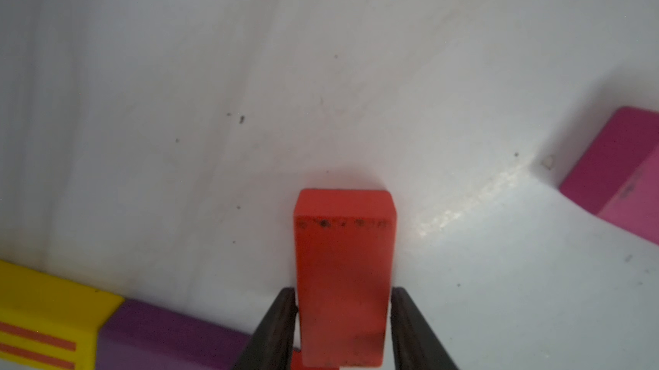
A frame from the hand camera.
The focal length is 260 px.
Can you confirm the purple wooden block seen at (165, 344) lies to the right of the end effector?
nope
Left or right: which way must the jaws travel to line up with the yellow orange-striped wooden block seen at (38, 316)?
Left for the yellow orange-striped wooden block seen at (38, 316).
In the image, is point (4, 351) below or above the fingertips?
In the image, point (4, 351) is below the fingertips.
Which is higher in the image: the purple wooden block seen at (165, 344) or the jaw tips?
In the image, the jaw tips appear higher than the purple wooden block seen at (165, 344).
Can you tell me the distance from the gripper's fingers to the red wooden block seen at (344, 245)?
Looks like 3.3 centimetres.
